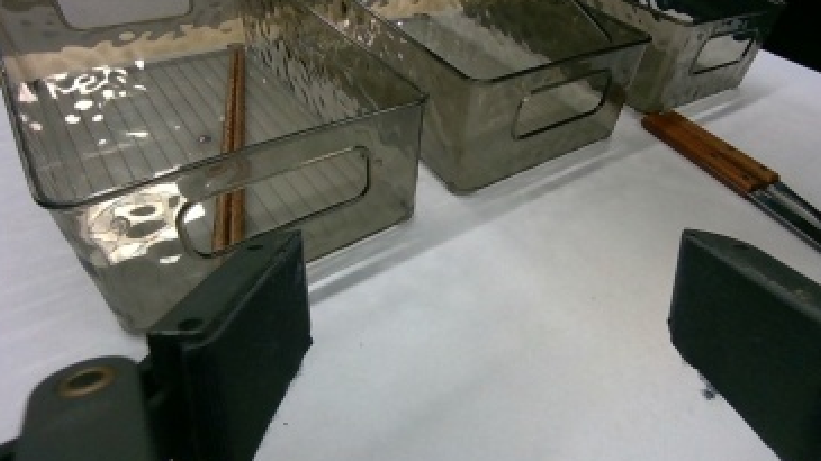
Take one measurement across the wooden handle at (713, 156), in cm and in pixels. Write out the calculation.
True size ≈ 9.9 cm
Opposite edges: (647, 115), (764, 187)
Size in the image = sqrt((764 - 647)^2 + (187 - 115)^2) = 137 px
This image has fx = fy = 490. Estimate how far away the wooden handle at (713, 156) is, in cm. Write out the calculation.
Distance = focal length * true size / size in the image = 490 * 9.9 / 137 = 35.4 cm
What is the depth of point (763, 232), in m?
0.305
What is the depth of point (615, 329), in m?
0.237
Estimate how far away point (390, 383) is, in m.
0.204
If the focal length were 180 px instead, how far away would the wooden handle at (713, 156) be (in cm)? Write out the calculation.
Distance = focal length * true size / size in the image = 180 * 9.9 / 137 = 13.0 cm
